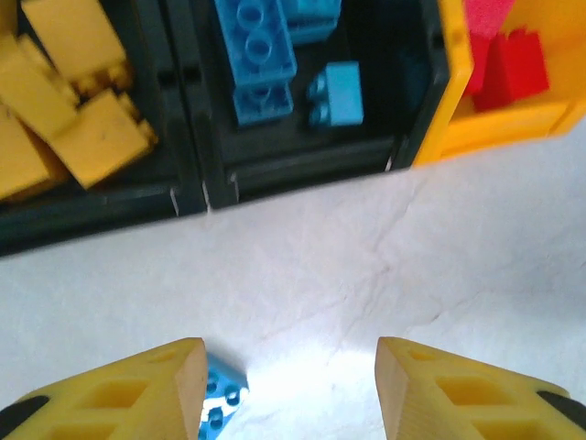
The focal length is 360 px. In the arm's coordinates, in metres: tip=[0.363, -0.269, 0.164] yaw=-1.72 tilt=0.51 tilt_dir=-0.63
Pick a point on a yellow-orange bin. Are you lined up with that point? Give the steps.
Yellow-orange bin: at (486, 128)
Where the gripper would land: (235, 275)
Error right in the image: about 0.146 m
Error up in the image: about 0.088 m
Image right, in the arm's axes = (cos(yaw), sin(yaw)) = (cos(-1.72), sin(-1.72)) = (-0.149, -0.989)
Image up, in the arm's axes = (-sin(yaw), cos(yaw)) = (0.989, -0.149)
Move = error right * image right + error up * image up = 0.146 * (-0.149, -0.989) + 0.088 * (0.989, -0.149) = (0.065, -0.158) m
Target = tip + move = (0.363, -0.269) + (0.065, -0.158) = (0.428, -0.427) m
Length of the move = sqrt(0.065^2 + (-0.158)^2) = 0.171 m
Lined up (within 0.02 m)? 0.171 >= 0.02, so no
